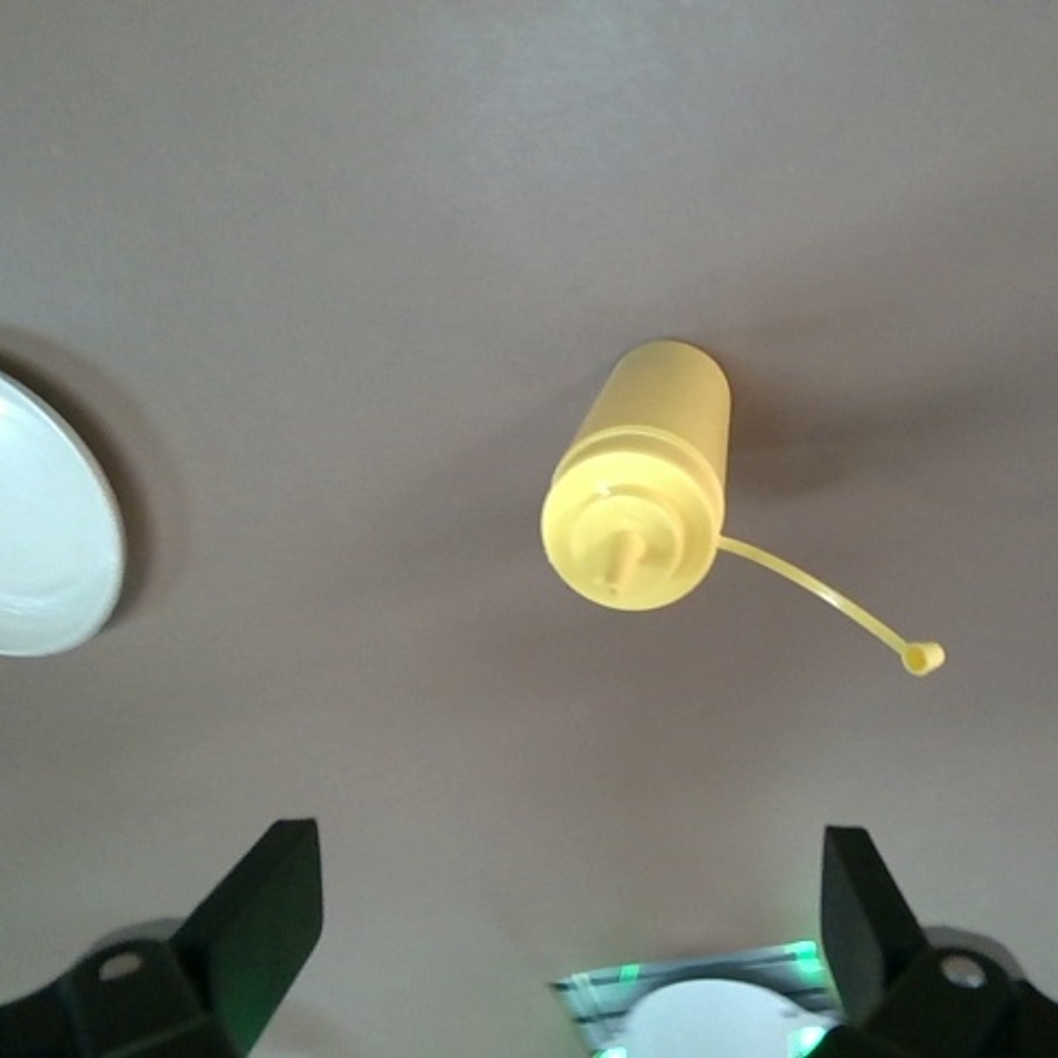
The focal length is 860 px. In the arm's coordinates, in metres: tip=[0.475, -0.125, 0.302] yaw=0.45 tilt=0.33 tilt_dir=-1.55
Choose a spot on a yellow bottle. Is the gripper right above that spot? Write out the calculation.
Yellow bottle: at (633, 512)
Going straight down, the gripper lands at: (654, 550)
Gap right in the image ≈ -0.007 m
Gap up in the image ≈ 0.013 m
Image right, in the arm's axes = (cos(yaw), sin(yaw)) = (cos(0.45), sin(0.45)) = (0.900, 0.435)
Image up, in the arm's axes = (-sin(yaw), cos(yaw)) = (-0.435, 0.900)
Move = gap right * image right + gap up * image up = -0.007 * (0.900, 0.435) + 0.013 * (-0.435, 0.900) = (-0.012, 0.009) m
Goal = tip + move = (0.475, -0.125) + (-0.012, 0.009) = (0.463, -0.116) m
Distance to move = sqrt((-0.012)^2 + 0.009^2) = 0.015 m
Lined up (within 0.02 m)? 0.015 < 0.02, so yes
